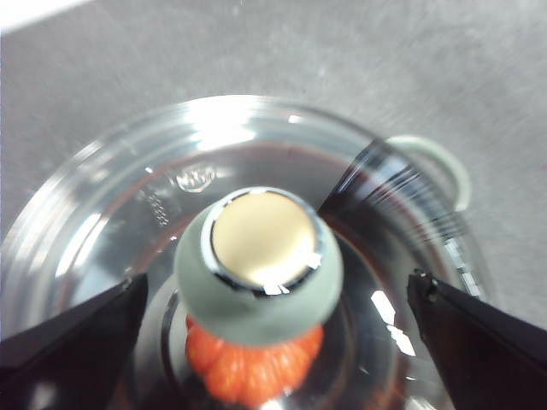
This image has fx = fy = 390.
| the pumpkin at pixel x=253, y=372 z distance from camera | 20.6 centimetres |
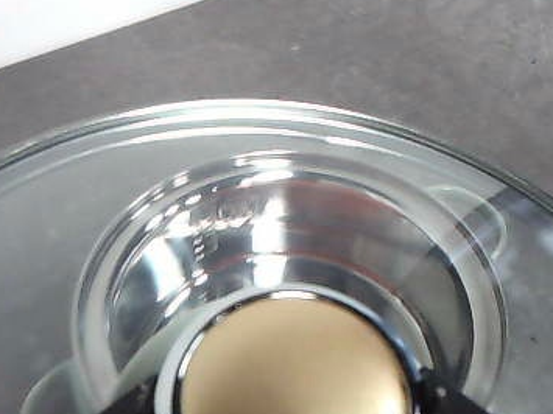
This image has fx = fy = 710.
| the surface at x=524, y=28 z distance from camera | 81.9 centimetres |
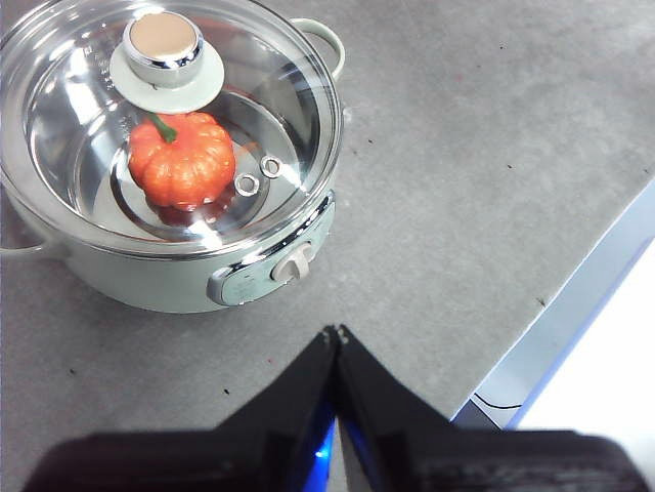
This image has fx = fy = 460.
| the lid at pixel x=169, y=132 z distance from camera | 34.0 centimetres |
